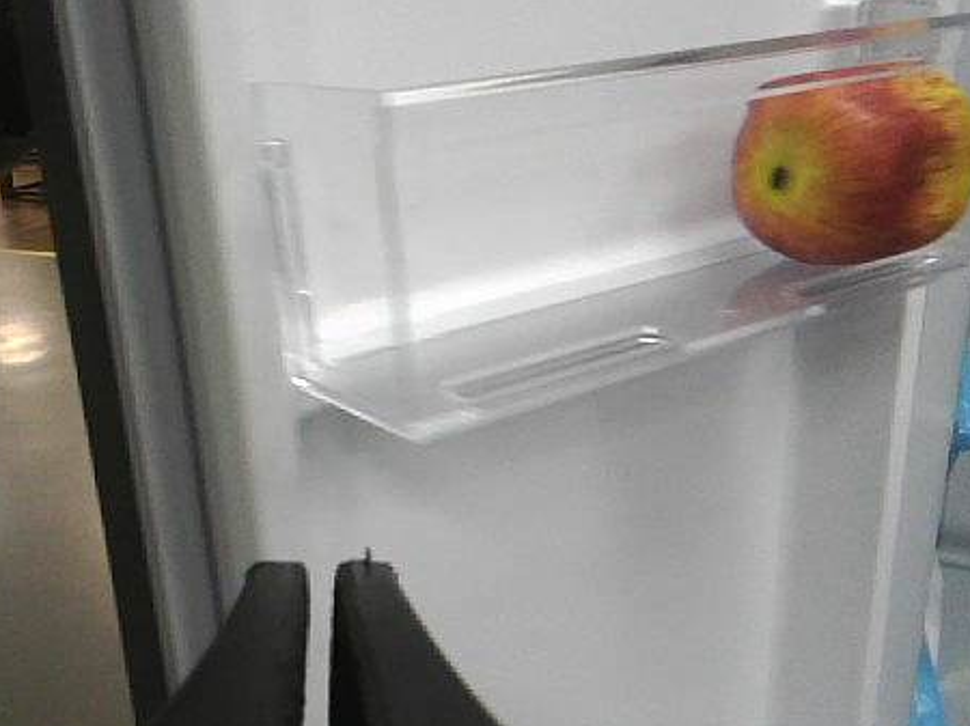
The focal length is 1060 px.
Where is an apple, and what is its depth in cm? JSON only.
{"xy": [856, 169], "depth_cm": 34.0}
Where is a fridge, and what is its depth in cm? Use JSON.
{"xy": [464, 164], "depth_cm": 33.3}
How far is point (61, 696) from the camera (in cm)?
193.5
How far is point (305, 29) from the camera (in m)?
0.282
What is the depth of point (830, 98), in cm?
34.5
